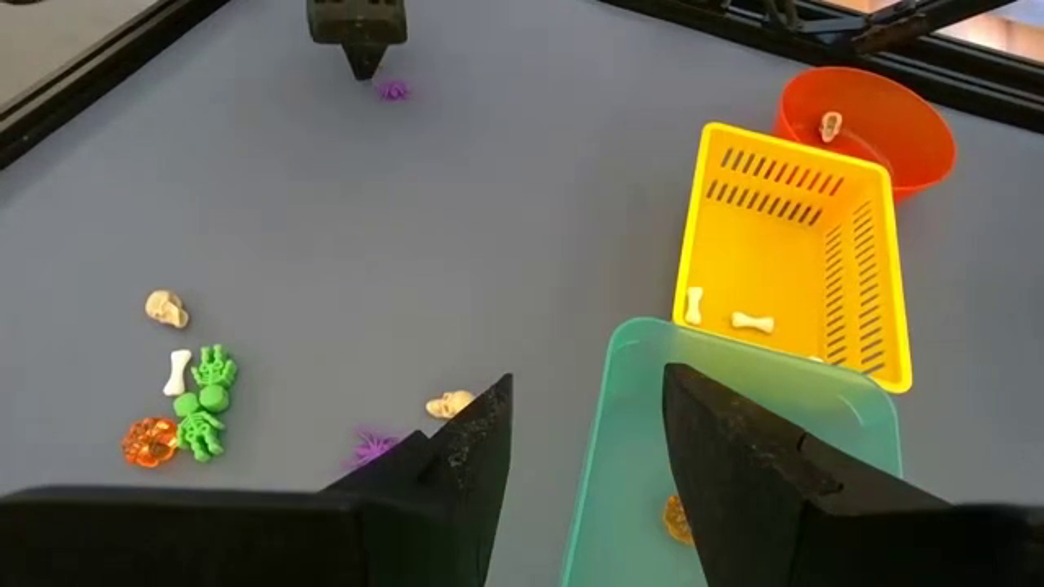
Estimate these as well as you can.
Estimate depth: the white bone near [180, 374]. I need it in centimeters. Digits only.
26.9
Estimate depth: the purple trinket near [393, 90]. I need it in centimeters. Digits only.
39.7
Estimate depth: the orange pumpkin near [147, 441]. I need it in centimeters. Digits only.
24.8
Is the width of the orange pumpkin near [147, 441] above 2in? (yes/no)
No
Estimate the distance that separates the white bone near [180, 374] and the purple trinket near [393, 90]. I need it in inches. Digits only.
9.7
